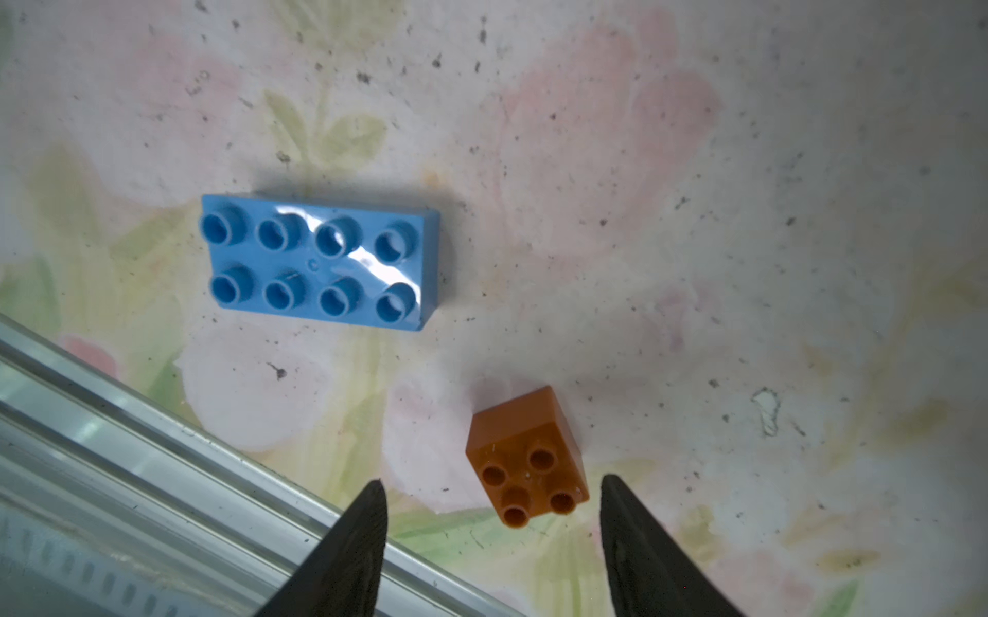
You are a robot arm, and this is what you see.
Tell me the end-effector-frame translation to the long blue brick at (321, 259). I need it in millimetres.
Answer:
48 millimeters left; 54 millimeters up; 30 millimeters forward.
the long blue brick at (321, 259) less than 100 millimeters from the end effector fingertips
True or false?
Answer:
True
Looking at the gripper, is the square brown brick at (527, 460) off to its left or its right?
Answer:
Right.
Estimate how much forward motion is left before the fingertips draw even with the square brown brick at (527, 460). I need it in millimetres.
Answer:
13 millimeters forward.
